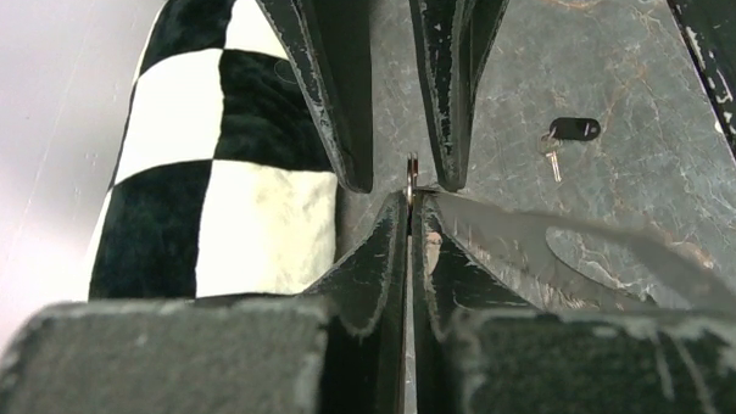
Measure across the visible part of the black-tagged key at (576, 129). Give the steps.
Actual span ≈ 4.7 cm
Edges: (550, 129), (601, 129)
Apparent span = 601 - 550 = 51 px
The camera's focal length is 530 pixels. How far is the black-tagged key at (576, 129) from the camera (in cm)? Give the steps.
Distance from the camera = focal length * actual span / apparent span = 530 * 4.7 / 51 = 48.8 cm
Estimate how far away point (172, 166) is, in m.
0.574
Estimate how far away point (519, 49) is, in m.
0.570
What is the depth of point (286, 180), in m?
0.586
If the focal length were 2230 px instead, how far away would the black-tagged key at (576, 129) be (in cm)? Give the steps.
Distance from the camera = focal length * actual span / apparent span = 2230 * 4.7 / 51 = 205.5 cm
